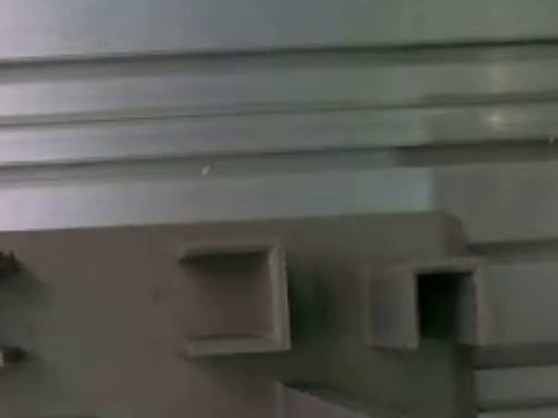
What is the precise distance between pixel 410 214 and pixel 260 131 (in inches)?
2.57

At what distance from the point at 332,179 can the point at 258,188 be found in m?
0.03

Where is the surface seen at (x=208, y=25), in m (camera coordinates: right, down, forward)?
(-0.028, -0.071, 0.339)

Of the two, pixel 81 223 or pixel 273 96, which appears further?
pixel 273 96

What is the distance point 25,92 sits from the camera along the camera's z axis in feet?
1.06

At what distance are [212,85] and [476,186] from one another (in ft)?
0.36

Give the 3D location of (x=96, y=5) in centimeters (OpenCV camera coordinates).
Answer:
(-7.0, -7.8, 33.1)

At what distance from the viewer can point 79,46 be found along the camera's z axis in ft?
1.07

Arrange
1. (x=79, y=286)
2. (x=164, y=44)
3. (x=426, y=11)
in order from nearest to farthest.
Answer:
(x=79, y=286) → (x=164, y=44) → (x=426, y=11)

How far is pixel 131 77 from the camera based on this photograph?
33.1 centimetres

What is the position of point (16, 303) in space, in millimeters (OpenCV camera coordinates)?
(-96, 35, 306)

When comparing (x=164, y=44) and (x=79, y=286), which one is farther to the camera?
(x=164, y=44)

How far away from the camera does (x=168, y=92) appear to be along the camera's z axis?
33.3 cm

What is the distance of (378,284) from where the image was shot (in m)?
0.32

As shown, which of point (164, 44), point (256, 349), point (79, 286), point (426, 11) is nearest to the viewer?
point (256, 349)

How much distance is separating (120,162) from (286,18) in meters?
0.09

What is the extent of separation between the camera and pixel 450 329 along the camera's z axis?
32.1cm

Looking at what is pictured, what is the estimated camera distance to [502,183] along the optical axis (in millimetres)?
356

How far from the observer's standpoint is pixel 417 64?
13.98 inches

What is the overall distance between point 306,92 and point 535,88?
91 mm

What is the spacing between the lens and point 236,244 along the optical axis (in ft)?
0.94

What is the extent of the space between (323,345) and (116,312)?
78mm

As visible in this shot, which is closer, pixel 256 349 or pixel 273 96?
pixel 256 349
